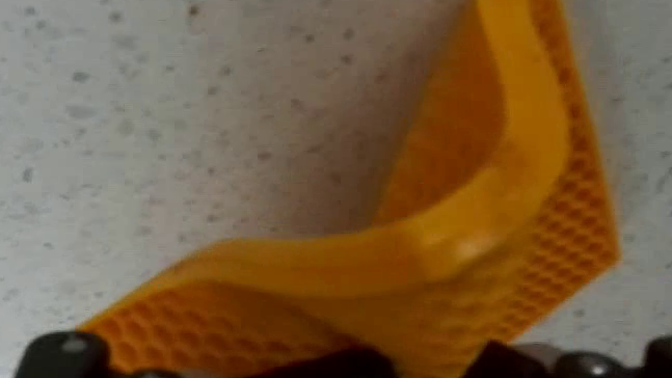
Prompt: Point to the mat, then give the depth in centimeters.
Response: x=474, y=251, 14.2 cm

